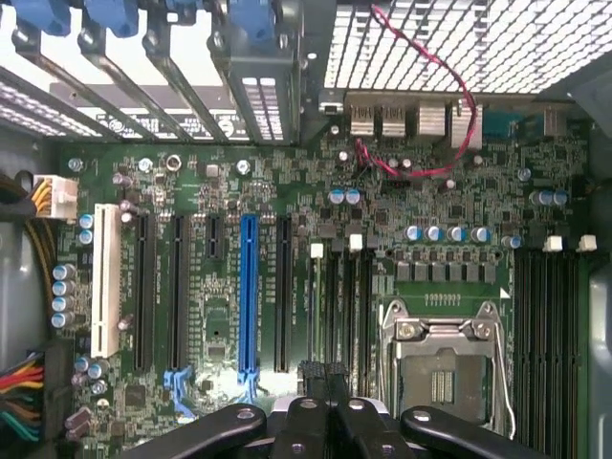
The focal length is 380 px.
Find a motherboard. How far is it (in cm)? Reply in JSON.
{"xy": [232, 265], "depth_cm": 22.6}
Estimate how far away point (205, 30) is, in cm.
11.8
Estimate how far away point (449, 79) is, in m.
0.18
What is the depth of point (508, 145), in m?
0.23
